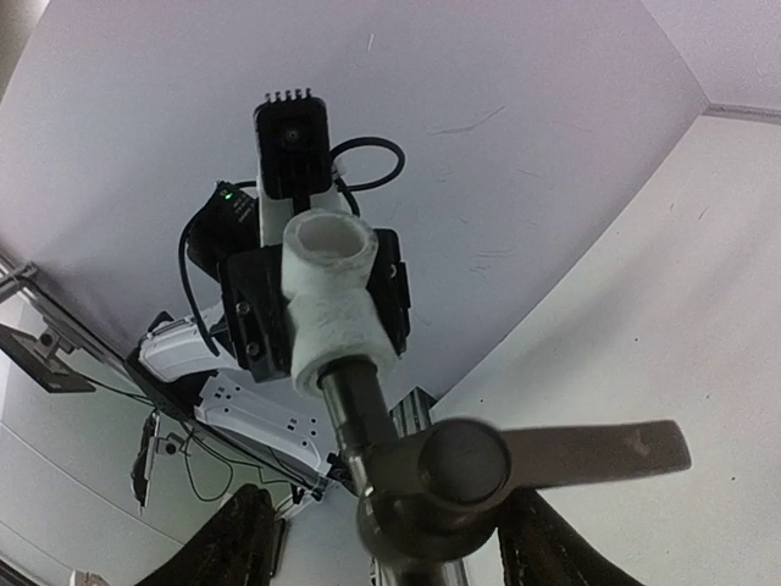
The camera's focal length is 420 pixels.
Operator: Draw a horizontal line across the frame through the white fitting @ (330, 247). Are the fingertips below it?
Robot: Yes
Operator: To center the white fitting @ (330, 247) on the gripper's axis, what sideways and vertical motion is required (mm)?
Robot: Left 21mm, up 35mm
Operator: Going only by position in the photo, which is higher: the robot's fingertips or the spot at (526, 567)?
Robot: The robot's fingertips
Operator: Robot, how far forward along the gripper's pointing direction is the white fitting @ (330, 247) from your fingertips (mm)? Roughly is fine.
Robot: 83mm
